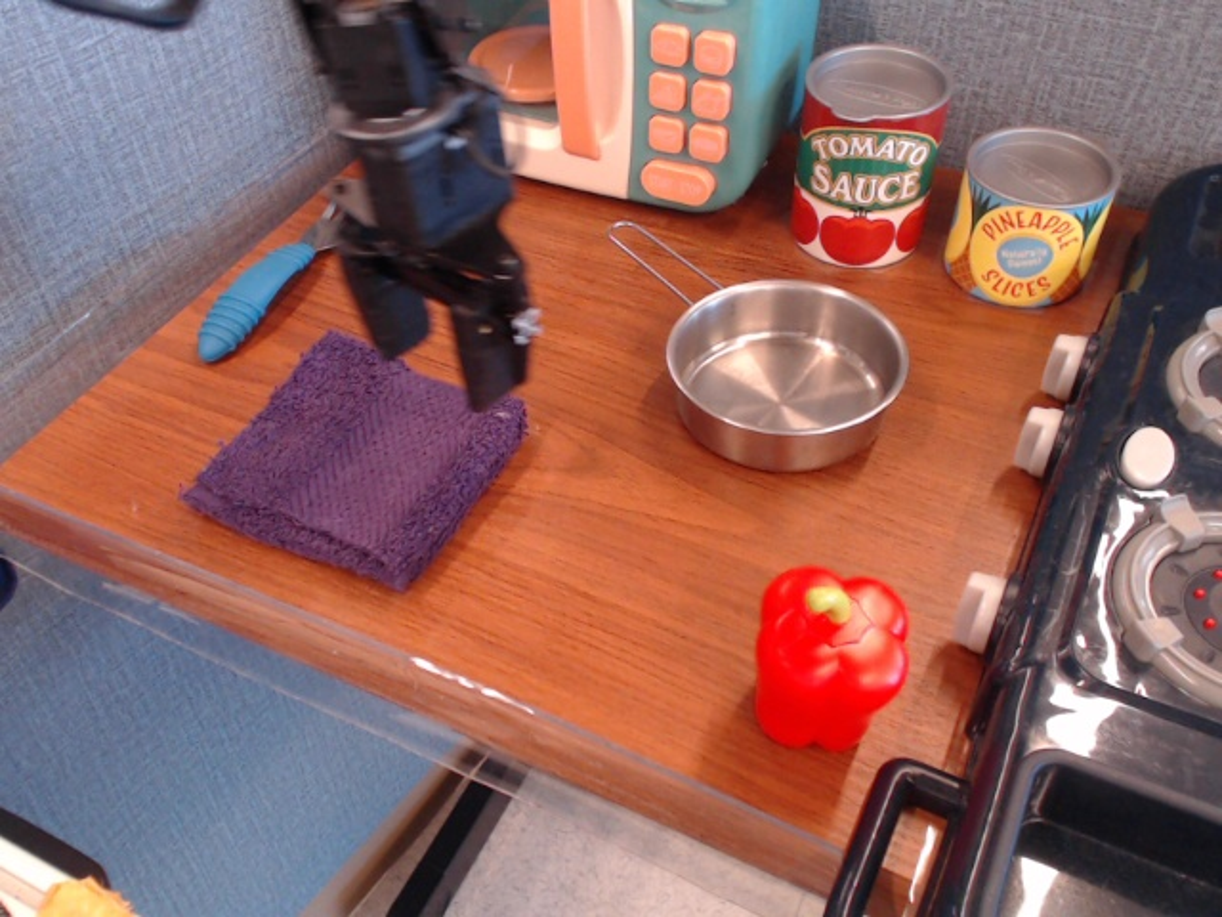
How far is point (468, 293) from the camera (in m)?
0.400
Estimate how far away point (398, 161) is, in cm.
37.8
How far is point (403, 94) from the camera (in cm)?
36.8
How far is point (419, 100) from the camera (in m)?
0.369
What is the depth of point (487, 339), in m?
0.403
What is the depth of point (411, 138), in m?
0.371
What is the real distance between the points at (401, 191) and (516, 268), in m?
0.047
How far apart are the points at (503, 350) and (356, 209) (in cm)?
7.4
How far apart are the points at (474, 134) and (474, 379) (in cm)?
8.5
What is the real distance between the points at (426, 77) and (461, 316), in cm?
7.8
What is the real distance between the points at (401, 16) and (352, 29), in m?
0.017
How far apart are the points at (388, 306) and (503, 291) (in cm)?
7.5
